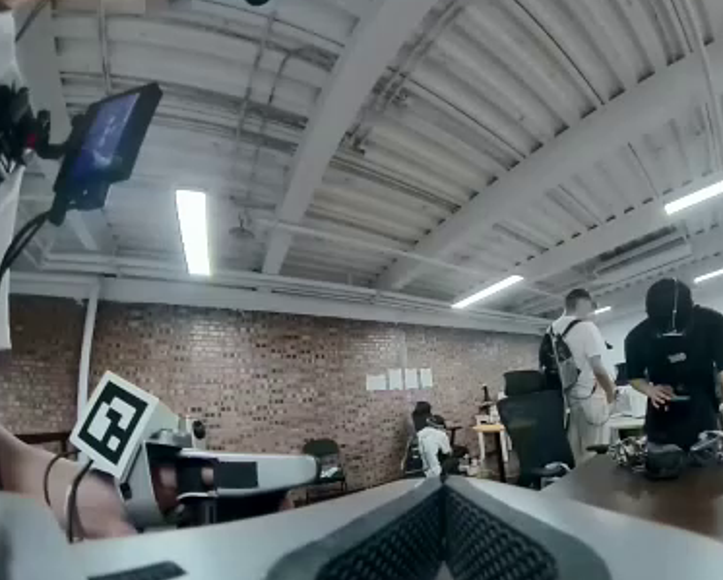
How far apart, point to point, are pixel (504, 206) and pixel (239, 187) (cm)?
approx 231.4 centimetres
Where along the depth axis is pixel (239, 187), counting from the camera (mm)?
Estimated at 2621 millimetres.
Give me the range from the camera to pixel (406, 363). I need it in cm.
Close to 435.0 centimetres.
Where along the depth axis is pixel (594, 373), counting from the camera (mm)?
Pixel (594, 373) sits about 1567 millimetres away.
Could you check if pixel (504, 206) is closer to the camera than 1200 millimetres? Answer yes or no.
no
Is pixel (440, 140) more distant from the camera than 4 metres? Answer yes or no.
no
